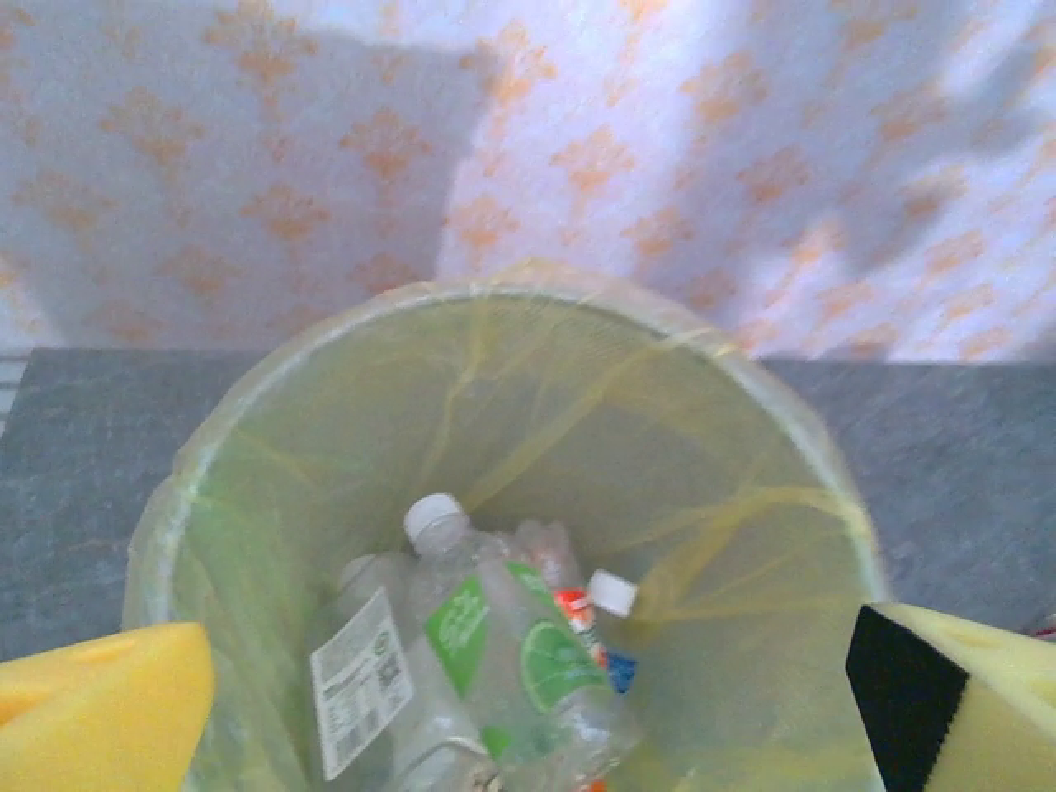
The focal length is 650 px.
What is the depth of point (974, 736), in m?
0.068
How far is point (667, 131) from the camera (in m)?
0.442
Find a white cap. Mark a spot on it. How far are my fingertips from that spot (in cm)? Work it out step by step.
Where the fingertips would meet: pixel (528, 637), depth ~ 9.4 cm
White cap: pixel (438, 507), depth ~ 36.0 cm
Ahead = object depth - fingertip depth = 36.0 - 9.4 = 26.6 cm
Right of the fingertips ~ -4.7 cm
Down from the fingertips ~ 2.6 cm
Distance = sqrt(ahead**2 + right**2 + down**2) = sqrt(26.6**2 + (-4.7)**2 + 2.6**2) = 27.1 cm
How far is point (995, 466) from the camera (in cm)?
66.0
